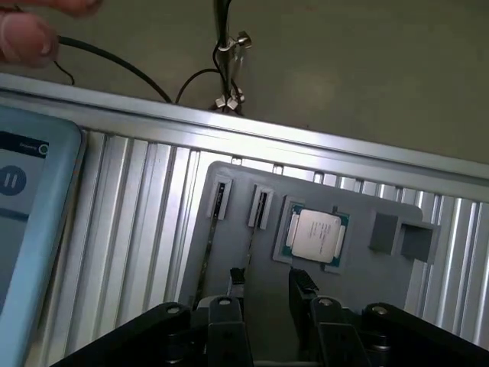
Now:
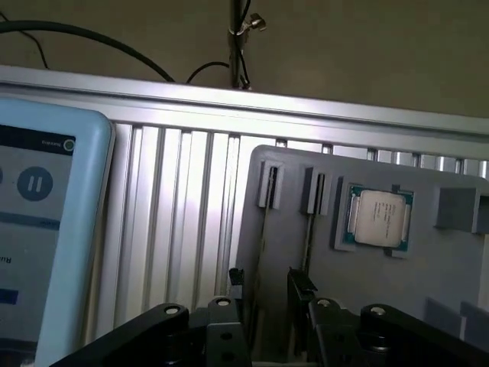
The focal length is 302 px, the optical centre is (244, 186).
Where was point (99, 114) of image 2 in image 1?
[73, 124]
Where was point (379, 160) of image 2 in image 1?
[324, 182]
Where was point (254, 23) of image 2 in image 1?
[240, 40]
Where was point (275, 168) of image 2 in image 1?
[222, 184]
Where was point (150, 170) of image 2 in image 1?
[117, 175]
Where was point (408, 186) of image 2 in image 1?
[345, 208]
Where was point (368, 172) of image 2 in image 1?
[309, 193]
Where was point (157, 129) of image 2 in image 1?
[126, 139]
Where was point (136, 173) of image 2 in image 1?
[105, 176]
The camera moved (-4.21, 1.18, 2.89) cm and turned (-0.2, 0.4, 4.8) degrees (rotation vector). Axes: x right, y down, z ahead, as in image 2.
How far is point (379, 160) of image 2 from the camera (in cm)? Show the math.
Same point in image 1: (324, 182)
Lens distortion: small
Without the rotation = (324, 182) rotated by (0.2, -0.4, -4.8) degrees = (321, 174)
Disparity in x = 321 − 379 = -58 px
Pixels from centre = 321 − 244 = 77 px
Depth = (focal length × move right − pixels from centre × move ahead) ÷ disparity = (302 × (-4.21) − 77 × 2.89) ÷ (-58) = (-1271.42 − 222.53) ÷ (-58) = -1493.95 ÷ (-58) = 25.8 cm
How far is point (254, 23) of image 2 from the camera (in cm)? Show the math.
Same point in image 1: (240, 40)
Lens distortion: small
Without the rotation = (240, 40) rotated by (0.2, -0.4, -4.8) degrees = (226, 40)
Disparity in x = 226 − 254 = -28 px
Pixels from centre = 226 − 244 = -18 px
Depth = (focal length × move right − pixels from centre × move ahead) ÷ disparity = (302 × (-4.21) − (-18) × 2.89) ÷ (-28) = (-1271.42 − (-52.02)) ÷ (-28) = -1219.4 ÷ (-28) = 43.6 cm
